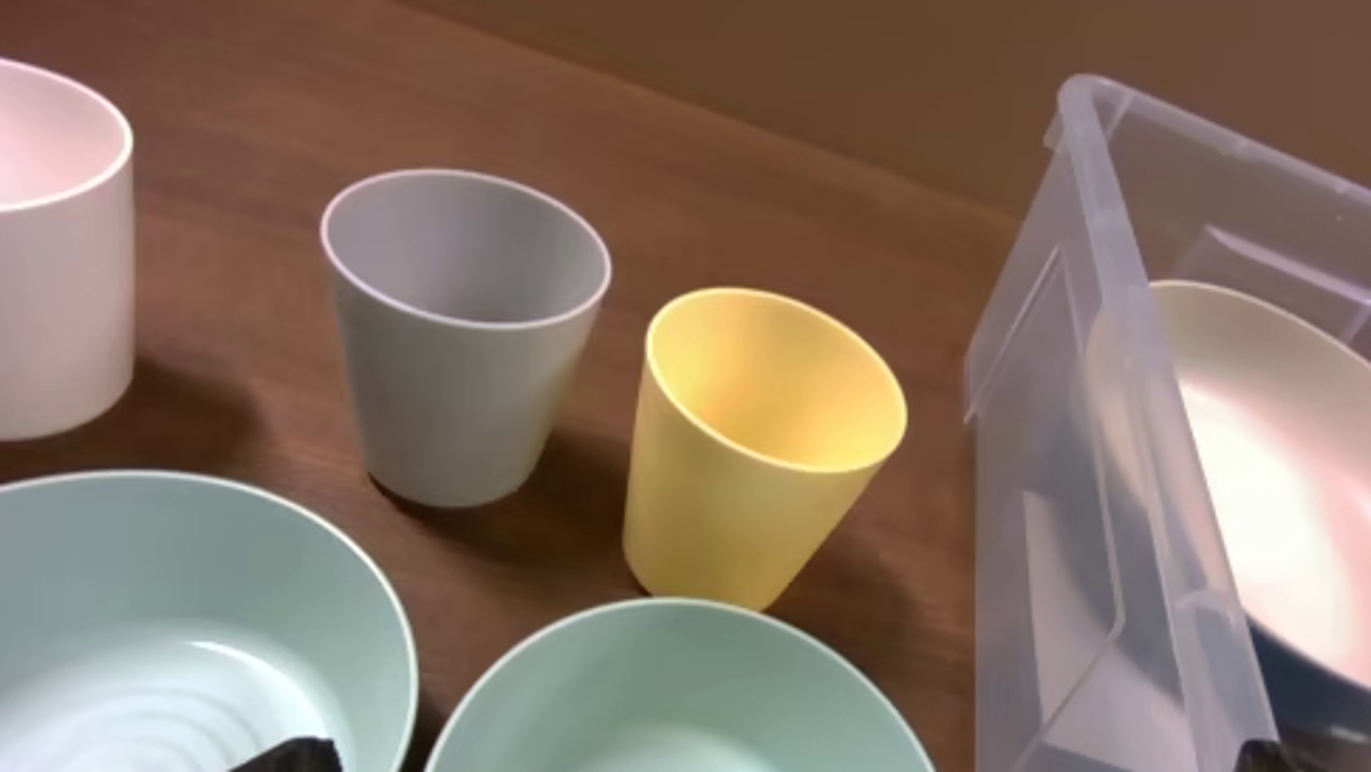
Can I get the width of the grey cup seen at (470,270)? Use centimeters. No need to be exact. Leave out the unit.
7
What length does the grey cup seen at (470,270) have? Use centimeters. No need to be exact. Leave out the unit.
10
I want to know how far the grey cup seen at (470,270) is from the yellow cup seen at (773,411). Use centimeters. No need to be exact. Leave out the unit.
11
